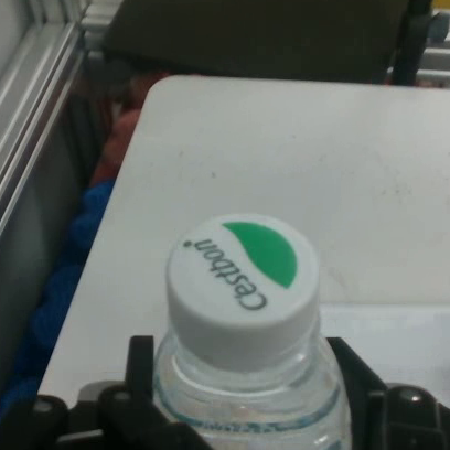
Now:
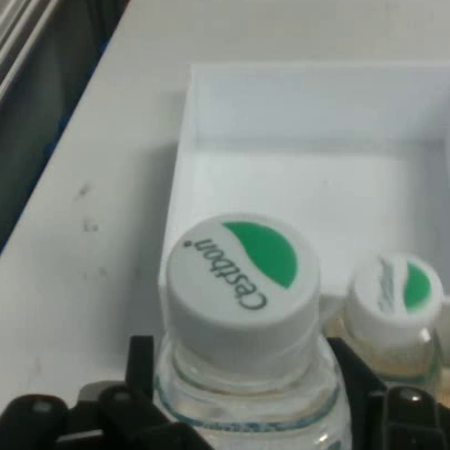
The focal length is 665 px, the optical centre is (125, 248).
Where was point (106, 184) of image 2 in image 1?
hidden
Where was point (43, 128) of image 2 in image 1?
[25, 277]
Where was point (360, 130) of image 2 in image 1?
[394, 366]
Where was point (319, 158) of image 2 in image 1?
hidden
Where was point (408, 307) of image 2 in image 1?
out of view
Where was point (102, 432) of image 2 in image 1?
on the gripper
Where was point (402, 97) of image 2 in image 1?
[442, 340]
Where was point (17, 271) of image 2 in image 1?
out of view
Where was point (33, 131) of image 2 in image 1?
[15, 285]
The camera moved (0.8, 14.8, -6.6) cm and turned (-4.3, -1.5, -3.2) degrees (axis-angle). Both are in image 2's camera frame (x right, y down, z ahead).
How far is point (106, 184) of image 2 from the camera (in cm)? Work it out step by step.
Same point in image 1: hidden, so can't triangulate
Depth by eye: about 54.8 cm
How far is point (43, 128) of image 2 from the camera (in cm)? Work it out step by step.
Same point in image 1: (25, 277)
Lens distortion: small
With the camera's turn undone = (25, 277) rotated by (4.3, 1.5, 3.2) degrees = (43, 222)
Parallax in y = 222 - 128 = 94 px
Pixels from centre = 222 - 248 = -26 px
Depth = (focal length * move down - pixels from centre * move ahead) / parallax = (665 * 14.8 - (-26) * (-6.6)) / 94 = (9842 - 171.6) / 94 = 9670.4 / 94 = 102.9 cm
